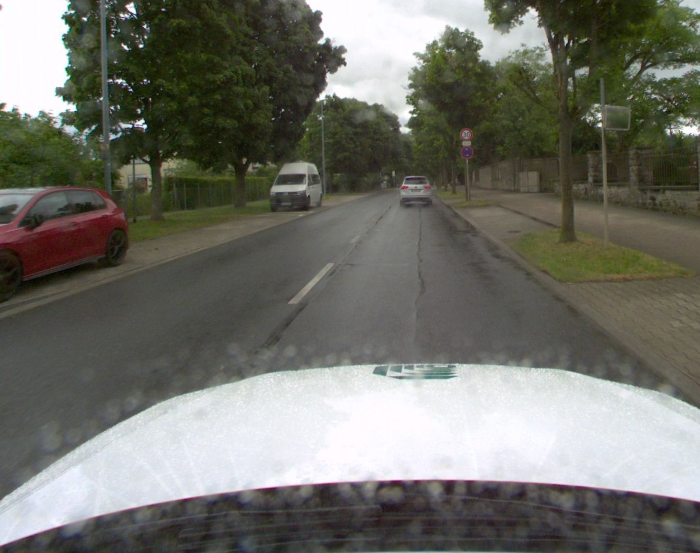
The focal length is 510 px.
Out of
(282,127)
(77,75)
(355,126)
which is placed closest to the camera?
(77,75)

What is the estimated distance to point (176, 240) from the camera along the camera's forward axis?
13.4m

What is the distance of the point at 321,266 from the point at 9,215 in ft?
16.8

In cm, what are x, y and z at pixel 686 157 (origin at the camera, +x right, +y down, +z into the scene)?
(928, -311, 1271)

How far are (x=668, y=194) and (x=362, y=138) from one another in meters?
40.6

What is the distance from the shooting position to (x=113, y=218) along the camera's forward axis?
9555 millimetres

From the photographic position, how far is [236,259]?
10.2 meters

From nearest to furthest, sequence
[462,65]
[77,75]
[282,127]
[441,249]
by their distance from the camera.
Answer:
[441,249]
[77,75]
[462,65]
[282,127]

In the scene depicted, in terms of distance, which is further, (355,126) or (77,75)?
(355,126)

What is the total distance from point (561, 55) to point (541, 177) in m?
26.2

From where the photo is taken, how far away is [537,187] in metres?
32.8

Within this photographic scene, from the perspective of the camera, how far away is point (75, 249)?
8526 millimetres

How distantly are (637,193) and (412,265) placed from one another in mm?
11155

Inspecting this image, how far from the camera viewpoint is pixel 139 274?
8.98 metres

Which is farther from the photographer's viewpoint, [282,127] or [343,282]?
[282,127]

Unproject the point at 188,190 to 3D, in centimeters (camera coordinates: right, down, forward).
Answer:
(-967, -523, 3162)

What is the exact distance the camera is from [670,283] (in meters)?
6.12

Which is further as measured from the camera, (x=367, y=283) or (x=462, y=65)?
(x=462, y=65)

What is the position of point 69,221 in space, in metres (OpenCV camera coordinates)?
(-4.29, -0.89, 8.37)

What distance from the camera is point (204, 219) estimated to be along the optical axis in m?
20.7

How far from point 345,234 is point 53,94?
12400 mm

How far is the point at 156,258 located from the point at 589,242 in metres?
8.19

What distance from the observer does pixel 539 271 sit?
7.69 meters
